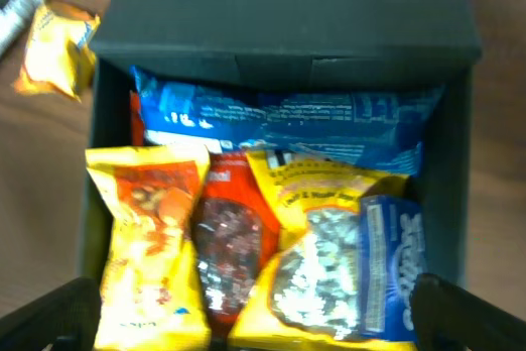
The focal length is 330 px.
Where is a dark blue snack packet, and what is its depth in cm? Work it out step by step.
Position in the image: (355, 127)
Edge pixels: (141, 112), (422, 130)
Size in pixels = √((422 - 141)² + (130 - 112)²) = 282 px
True size ≈ 15.8 cm
Depth = focal length × true size / size in pixels = 330 × 15.8 / 282 = 18.5 cm
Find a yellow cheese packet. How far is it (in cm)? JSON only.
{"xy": [57, 69], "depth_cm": 23.6}
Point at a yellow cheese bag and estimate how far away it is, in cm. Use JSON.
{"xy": [147, 178], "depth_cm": 17.6}
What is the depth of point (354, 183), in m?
0.192
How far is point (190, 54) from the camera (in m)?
0.168
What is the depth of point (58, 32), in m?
0.235
